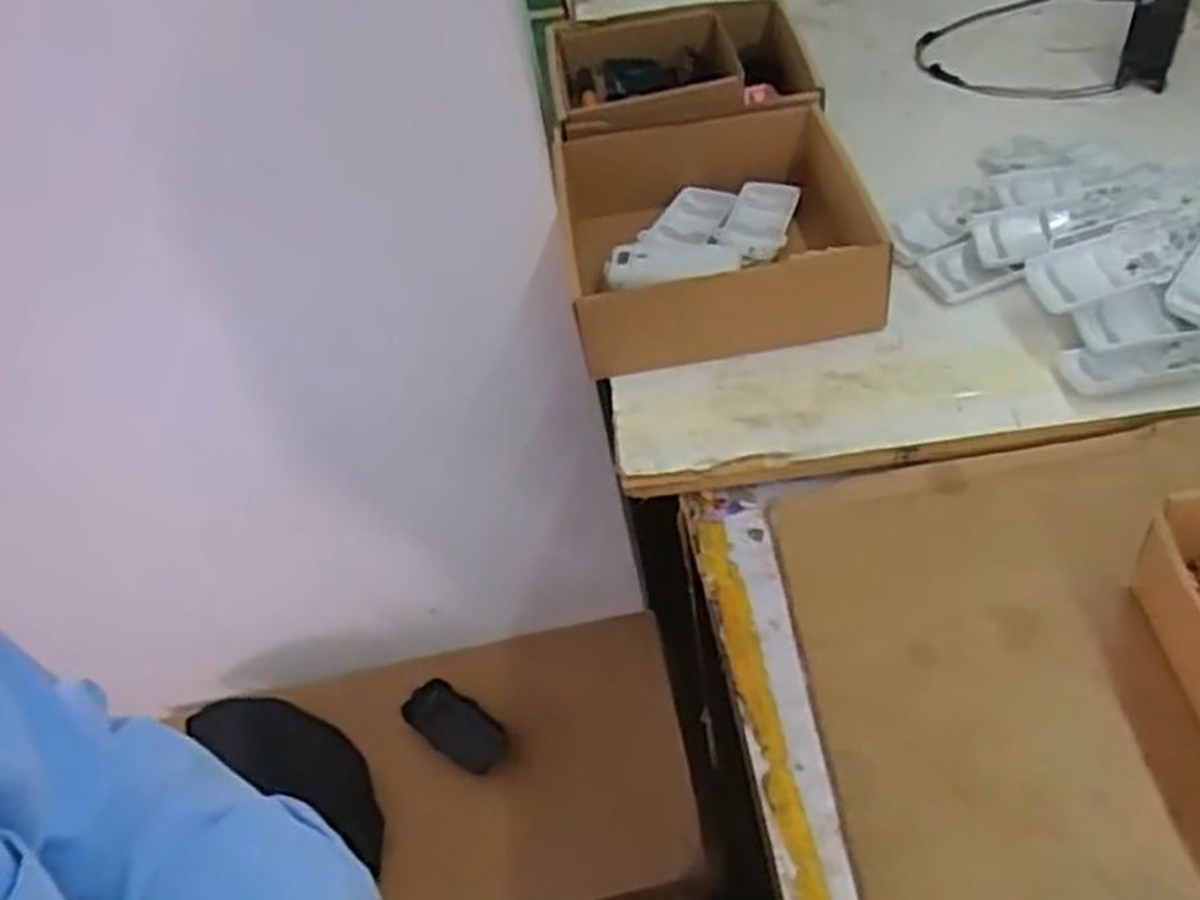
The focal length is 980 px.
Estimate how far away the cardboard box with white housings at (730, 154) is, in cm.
70.5
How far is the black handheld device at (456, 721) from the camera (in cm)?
94.7
